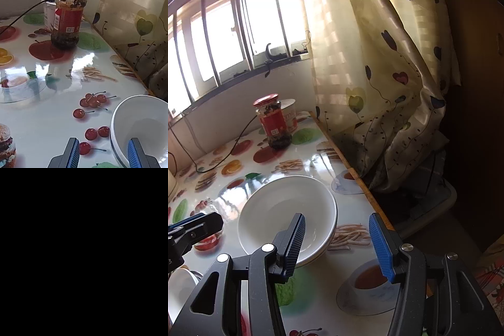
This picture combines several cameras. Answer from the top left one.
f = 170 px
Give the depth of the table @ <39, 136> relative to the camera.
21.5 cm.
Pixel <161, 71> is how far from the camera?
47.8 cm.
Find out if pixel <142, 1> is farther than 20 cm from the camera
Yep.
